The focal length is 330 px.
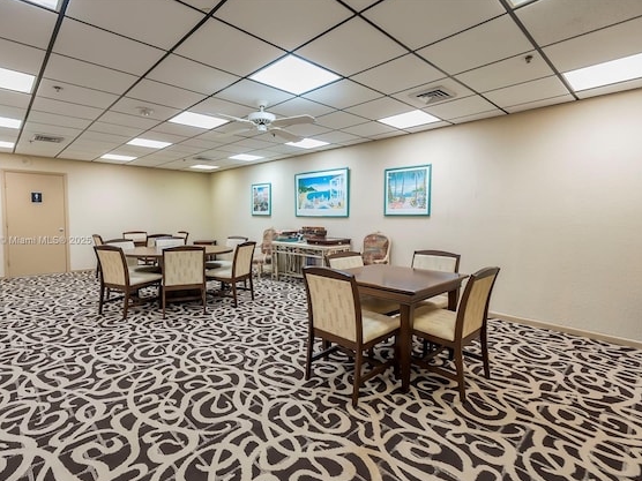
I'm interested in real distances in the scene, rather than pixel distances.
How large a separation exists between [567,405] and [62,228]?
30.1 feet

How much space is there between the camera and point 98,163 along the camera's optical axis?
7709 millimetres

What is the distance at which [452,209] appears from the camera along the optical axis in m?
4.82

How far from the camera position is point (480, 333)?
108 inches

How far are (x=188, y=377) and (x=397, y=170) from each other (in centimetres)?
423

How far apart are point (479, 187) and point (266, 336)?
342 cm

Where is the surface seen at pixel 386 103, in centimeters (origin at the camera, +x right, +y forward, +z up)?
(75, 382, 158)

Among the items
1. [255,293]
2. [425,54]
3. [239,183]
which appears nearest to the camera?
[425,54]

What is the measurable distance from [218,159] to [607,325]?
7114mm

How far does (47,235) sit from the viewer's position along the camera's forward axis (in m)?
7.15

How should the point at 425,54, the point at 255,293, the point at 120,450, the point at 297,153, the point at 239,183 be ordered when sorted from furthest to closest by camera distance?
the point at 239,183, the point at 297,153, the point at 255,293, the point at 425,54, the point at 120,450

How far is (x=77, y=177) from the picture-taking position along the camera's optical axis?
7.45 metres

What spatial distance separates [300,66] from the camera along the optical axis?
9.47ft

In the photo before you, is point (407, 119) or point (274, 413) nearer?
point (274, 413)

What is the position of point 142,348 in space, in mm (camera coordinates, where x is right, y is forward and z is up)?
(-1787, 3246, -1085)

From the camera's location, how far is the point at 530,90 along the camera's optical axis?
11.3ft

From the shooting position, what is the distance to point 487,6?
6.77 feet

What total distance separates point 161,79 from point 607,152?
4.64 meters

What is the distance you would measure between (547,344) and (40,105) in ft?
20.6

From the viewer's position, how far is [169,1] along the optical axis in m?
1.99

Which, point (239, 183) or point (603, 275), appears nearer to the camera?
point (603, 275)

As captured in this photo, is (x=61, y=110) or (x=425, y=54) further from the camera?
(x=61, y=110)

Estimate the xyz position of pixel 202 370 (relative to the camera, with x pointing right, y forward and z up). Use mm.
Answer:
(-1024, 2814, -1125)
